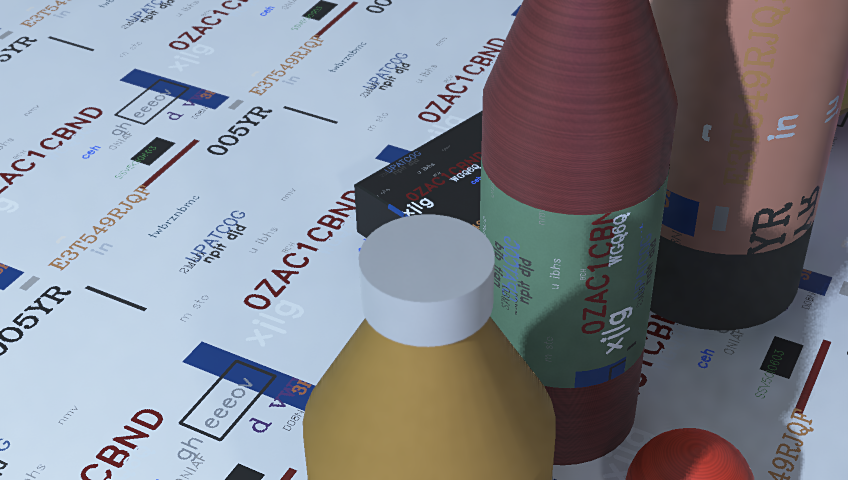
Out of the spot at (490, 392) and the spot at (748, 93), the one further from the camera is the spot at (748, 93).
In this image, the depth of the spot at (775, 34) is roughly 42.1 centimetres.
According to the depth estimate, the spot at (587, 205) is 37.9 centimetres from the camera.
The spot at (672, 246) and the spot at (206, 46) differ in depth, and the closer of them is the spot at (672, 246).
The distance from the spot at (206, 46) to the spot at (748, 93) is 34.2 centimetres.
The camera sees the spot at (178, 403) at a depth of 48.1 centimetres.
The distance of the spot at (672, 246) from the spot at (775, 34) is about 10.1 centimetres.
